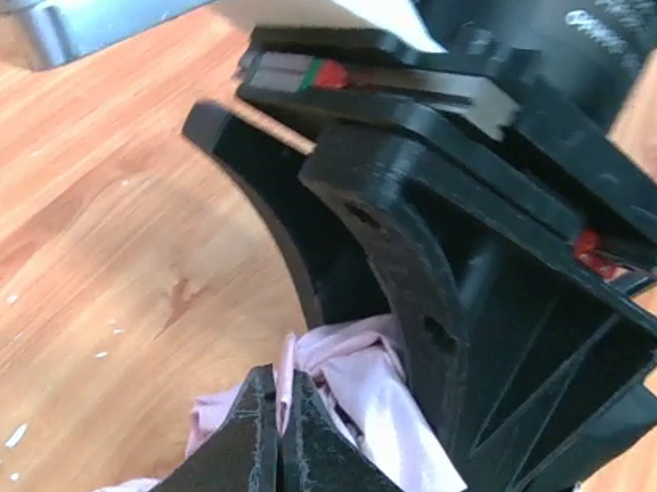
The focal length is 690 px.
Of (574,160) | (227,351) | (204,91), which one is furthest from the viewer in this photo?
(204,91)

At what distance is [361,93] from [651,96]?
0.322 metres

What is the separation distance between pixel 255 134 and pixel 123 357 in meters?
0.113

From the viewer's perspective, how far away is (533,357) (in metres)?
0.157

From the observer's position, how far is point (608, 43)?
0.142 metres

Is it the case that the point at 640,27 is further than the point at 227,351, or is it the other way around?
the point at 227,351

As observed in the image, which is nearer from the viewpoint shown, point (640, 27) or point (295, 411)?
point (295, 411)

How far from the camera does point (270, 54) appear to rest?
145mm

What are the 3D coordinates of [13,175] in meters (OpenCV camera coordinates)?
(-0.128, -0.029, 0.275)

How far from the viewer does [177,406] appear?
0.731 ft

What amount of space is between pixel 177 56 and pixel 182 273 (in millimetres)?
134

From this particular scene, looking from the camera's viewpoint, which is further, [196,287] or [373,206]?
[196,287]

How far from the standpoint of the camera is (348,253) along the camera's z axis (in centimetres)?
17.6

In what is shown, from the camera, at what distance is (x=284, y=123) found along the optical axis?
14.5cm

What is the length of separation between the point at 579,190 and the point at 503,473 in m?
0.074

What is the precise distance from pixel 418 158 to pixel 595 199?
4.9 centimetres

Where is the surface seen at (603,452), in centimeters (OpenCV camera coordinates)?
(7.3, 5.6, 18.4)

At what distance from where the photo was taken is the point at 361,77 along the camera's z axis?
125mm

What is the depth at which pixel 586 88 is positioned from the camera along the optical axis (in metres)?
0.141

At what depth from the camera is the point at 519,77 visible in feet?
0.371

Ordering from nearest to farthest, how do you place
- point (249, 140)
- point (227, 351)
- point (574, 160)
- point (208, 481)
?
point (208, 481) < point (574, 160) < point (249, 140) < point (227, 351)

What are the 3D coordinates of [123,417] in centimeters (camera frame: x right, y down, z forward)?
(-6.7, 5.6, 21.7)

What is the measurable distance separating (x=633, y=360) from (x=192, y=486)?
11.9 cm
